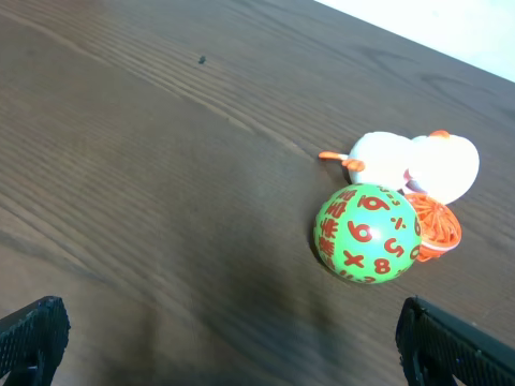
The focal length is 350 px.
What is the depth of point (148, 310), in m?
0.208
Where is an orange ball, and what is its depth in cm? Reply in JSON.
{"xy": [439, 227], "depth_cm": 25.8}
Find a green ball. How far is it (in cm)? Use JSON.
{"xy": [366, 233], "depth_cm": 20.3}
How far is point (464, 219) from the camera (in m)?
0.308
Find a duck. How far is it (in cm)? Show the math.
Pixel: (417, 164)
Opposite edges: (353, 146), (476, 174)
Size in pixels = sqrt((476 - 353)^2 + (174 - 146)^2) = 126 px
True size ≈ 10.0 cm
Distance from the camera = focal length * true size / size in pixels = 350 * 10.0 / 126 = 27.8 cm
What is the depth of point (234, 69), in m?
0.382
